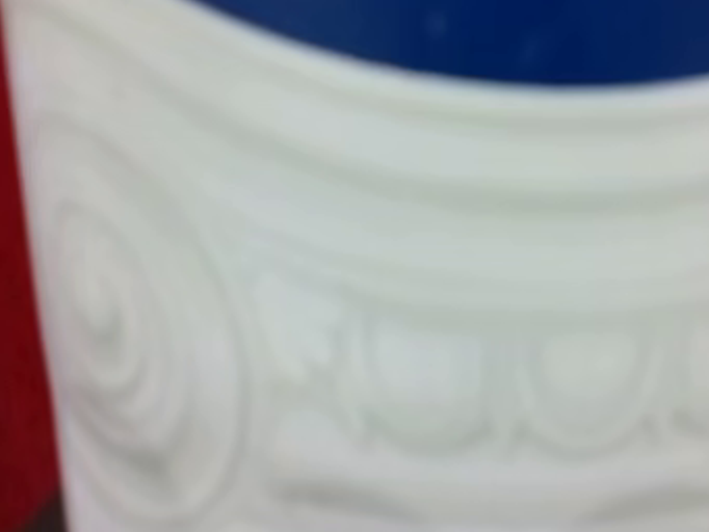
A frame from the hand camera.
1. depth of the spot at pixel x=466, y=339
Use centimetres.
6.1 centimetres
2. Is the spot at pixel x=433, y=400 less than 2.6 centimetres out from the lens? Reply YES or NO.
NO
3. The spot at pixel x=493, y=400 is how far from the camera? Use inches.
2.4 inches
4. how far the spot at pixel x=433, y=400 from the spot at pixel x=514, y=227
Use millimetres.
9 millimetres
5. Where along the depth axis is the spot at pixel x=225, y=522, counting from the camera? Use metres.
0.068 metres
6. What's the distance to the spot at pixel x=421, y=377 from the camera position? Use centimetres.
6.2 centimetres
